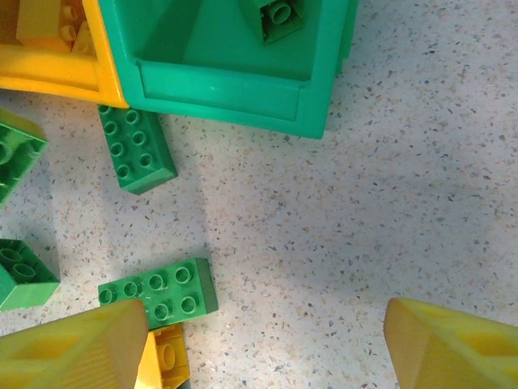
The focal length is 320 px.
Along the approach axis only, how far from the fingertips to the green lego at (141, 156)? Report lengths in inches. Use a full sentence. The axial distance from the jaws to the green lego at (141, 156) is 4.5 in.
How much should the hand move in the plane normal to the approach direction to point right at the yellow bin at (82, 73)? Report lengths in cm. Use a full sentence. To line the gripper up with the yellow bin at (82, 73) in its own frame, it should move 11.1 cm to the left and 5.5 cm up.
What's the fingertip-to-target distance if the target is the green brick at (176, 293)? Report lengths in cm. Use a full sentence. The green brick at (176, 293) sits 9.6 cm from the gripper's fingertips.
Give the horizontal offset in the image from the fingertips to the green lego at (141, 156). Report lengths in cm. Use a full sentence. Centering the tool tip on the green lego at (141, 156) calls for a sideways translation of 7.4 cm to the left.
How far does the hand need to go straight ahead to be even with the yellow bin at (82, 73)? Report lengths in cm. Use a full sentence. The axial distance from the jaws to the yellow bin at (82, 73) is 13.7 cm.
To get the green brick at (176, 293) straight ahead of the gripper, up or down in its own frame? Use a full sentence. For pointing at the green brick at (176, 293), the required vertical shift in the gripper's frame is down.
